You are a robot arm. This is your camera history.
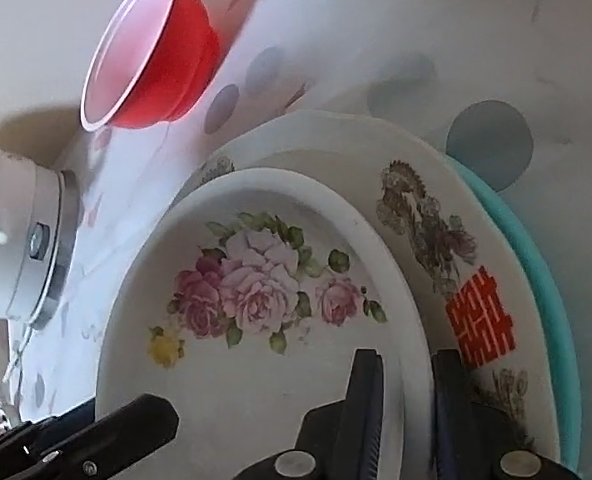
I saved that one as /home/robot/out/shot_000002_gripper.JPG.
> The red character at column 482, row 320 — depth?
11.0 centimetres
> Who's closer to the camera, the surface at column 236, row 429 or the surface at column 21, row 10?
The surface at column 236, row 429
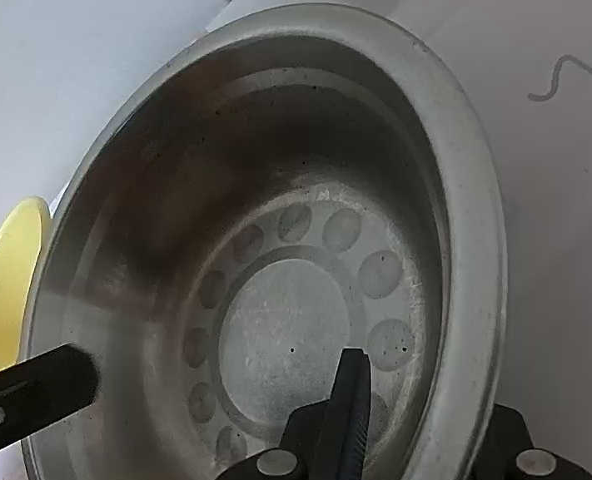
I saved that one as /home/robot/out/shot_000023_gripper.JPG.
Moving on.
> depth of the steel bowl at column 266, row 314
17.5 centimetres
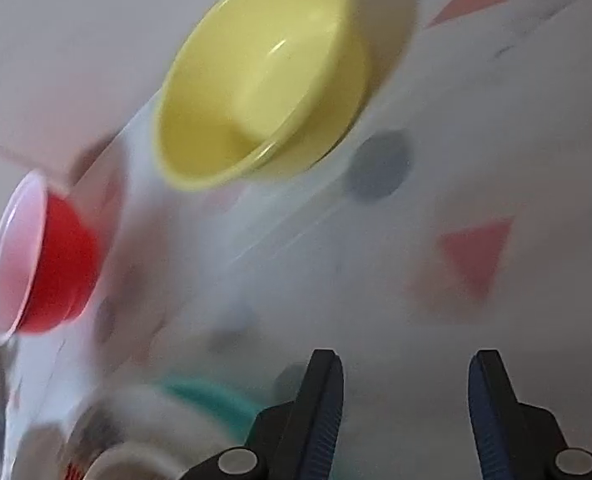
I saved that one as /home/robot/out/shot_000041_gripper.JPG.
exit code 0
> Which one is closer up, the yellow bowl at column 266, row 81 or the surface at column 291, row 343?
The surface at column 291, row 343
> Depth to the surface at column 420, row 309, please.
16.0 centimetres
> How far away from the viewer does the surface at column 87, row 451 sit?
21.9 centimetres
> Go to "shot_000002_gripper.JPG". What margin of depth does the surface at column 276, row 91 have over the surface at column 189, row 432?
5.5 centimetres
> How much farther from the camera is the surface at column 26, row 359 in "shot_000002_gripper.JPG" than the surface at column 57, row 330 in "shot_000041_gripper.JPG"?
12.9 centimetres
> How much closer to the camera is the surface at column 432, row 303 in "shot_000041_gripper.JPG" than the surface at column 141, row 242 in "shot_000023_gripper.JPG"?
3.1 centimetres
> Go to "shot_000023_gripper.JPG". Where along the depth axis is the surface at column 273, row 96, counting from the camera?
15.2 centimetres
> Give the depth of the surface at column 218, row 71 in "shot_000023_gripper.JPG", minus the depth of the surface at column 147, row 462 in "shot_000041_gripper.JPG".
-3.1 centimetres
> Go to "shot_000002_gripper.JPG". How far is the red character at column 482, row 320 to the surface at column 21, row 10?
42.0 centimetres
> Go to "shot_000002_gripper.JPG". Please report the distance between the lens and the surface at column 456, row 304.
11.7 centimetres
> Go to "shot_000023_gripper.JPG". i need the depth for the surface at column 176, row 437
17.4 centimetres
